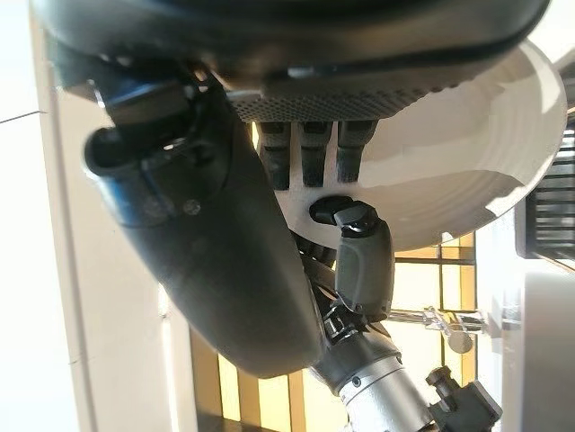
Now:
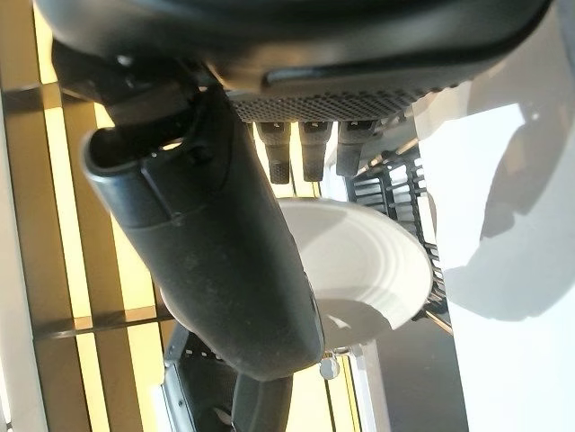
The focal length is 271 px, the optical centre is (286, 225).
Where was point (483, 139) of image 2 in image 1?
out of view
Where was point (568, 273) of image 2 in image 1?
out of view
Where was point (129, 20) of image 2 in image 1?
on the gripper
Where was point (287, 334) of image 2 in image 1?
on the gripper
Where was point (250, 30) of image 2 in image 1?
on the gripper
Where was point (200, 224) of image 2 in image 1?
on the gripper
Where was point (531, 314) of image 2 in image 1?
out of view
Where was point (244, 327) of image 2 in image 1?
on the gripper
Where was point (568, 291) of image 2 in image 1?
out of view
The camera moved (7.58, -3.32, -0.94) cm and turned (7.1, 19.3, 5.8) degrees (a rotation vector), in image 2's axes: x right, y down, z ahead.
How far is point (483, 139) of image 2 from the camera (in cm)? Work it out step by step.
Same point in image 1: out of view, so can't triangulate
Depth ≈ 11.3 cm
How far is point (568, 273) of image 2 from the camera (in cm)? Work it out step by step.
Same point in image 1: out of view, so can't triangulate
Depth ≈ 8.6 cm
